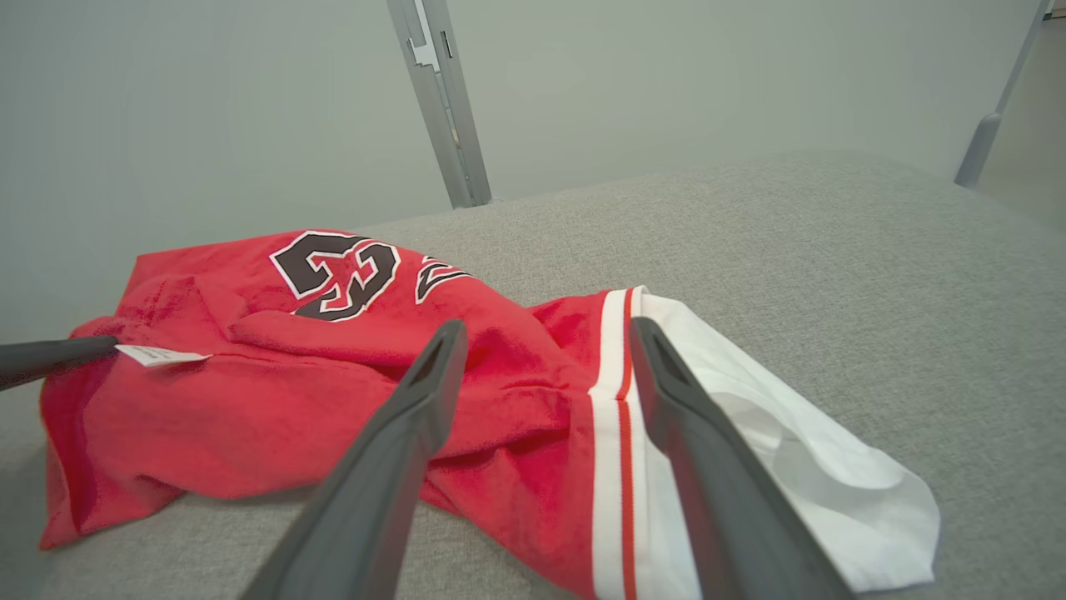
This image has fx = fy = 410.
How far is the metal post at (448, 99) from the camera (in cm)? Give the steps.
Real size ≈ 7.8 cm
Edges: (419, 106), (467, 95)
Apparent size = sqrt((467 - 419)^2 + (106 - 95)^2) = 49 px
Distance = focal length * real size / apparent size = 410 * 7.8 / 49 = 65.3 cm
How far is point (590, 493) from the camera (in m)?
0.13
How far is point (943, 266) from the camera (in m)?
0.23
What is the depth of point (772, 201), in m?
0.32
